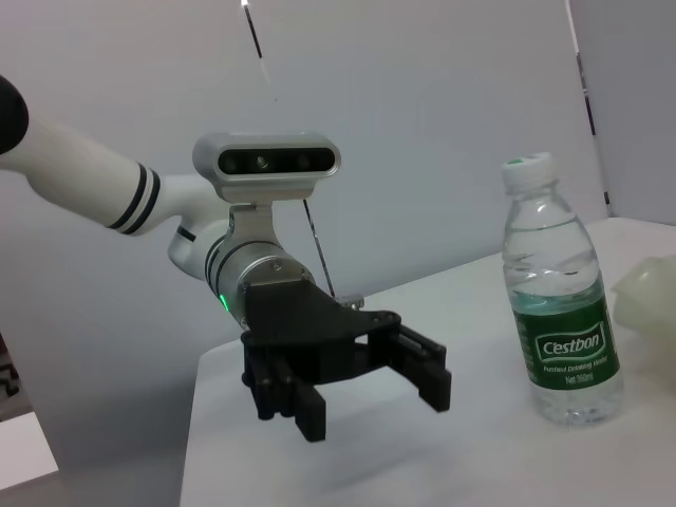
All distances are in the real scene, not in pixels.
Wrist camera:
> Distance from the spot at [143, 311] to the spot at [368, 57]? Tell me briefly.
Straight line: 44.7 centimeters.
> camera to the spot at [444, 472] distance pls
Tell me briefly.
The camera is 43.0 centimeters from the spot at [444, 472].
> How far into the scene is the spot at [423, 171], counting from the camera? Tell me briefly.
The spot at [423, 171] sits about 87.7 centimeters away.
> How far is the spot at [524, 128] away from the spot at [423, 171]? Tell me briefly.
It comes to 14.9 centimeters.
